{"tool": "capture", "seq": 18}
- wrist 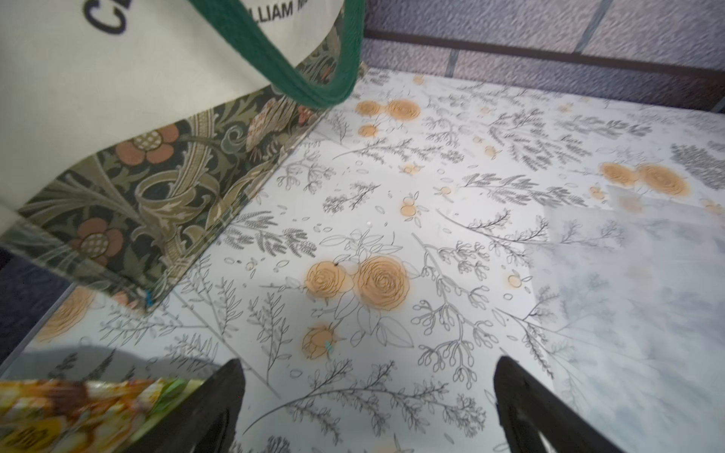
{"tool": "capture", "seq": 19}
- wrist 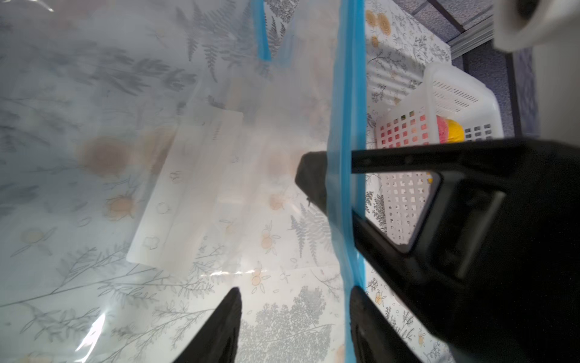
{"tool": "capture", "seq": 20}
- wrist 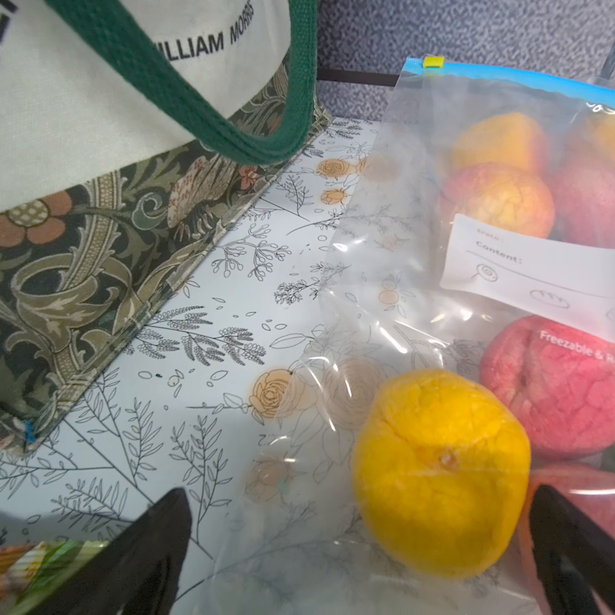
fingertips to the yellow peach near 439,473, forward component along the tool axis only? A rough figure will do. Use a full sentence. The forward offset of the yellow peach near 439,473 from the gripper's fingertips along the approach axis is 0.01 m.
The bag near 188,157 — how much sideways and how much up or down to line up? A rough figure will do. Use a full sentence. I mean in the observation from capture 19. For a straight-on approach to the bag near 188,157, shift the end effector 0.10 m left and 0.02 m up.
